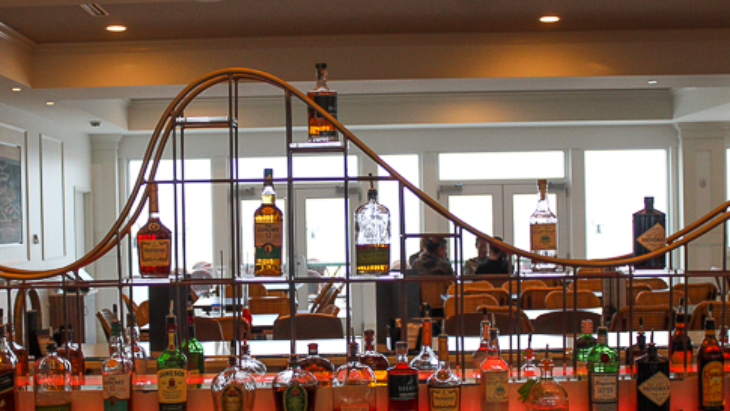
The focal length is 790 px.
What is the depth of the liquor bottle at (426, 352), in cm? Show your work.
Opposite edges: (430, 305), (416, 369)
Real size ≈ 19.5 cm
Size in the image = √((430 − 416)² + (369 − 305)²) = 66 px
Depth = focal length × real size ÷ size in the image = 790 × 19.5 ÷ 66 = 233.4 cm
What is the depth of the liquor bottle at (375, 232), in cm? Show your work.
Opposite edges: (372, 180), (374, 274)
Real size ≈ 29.6 cm
Size in the image = √((374 − 372)² + (274 − 180)²) = 94 px
Depth = focal length × real size ÷ size in the image = 790 × 29.6 ÷ 94 = 248.8 cm
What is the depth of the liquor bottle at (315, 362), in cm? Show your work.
Opposite edges: (307, 346), (332, 378)
Real size ≈ 12.7 cm
Size in the image = √((332 − 307)² + (378 − 346)²) = 41 px
Depth = focal length × real size ÷ size in the image = 790 × 12.7 ÷ 41 = 244.7 cm
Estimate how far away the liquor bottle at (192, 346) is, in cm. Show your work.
Opposite edges: (188, 306), (198, 387)
Real size ≈ 25.5 cm
Size in the image = √((198 − 188)² + (387 − 306)²) = 82 px
Depth = focal length × real size ÷ size in the image = 790 × 25.5 ÷ 82 = 245.7 cm
